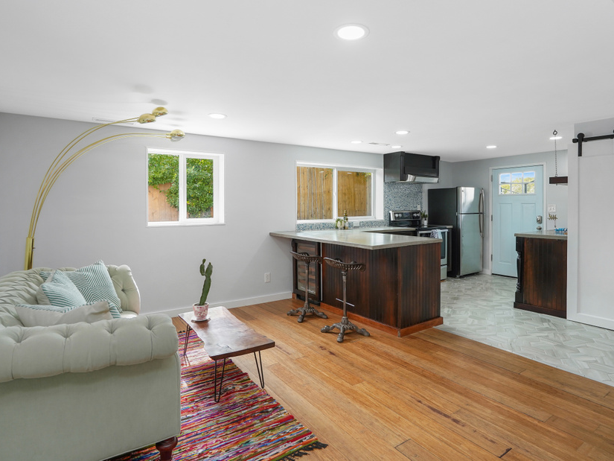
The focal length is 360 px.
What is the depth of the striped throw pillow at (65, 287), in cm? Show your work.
Opposite edges: (52, 270), (78, 307)
Physical size ≈ 28.0 cm
Size in pixels = √((78 - 52)² + (307 - 270)²) = 45 px
Depth = focal length × physical size / size in pixels = 360 × 28.0 / 45 = 224.0 cm
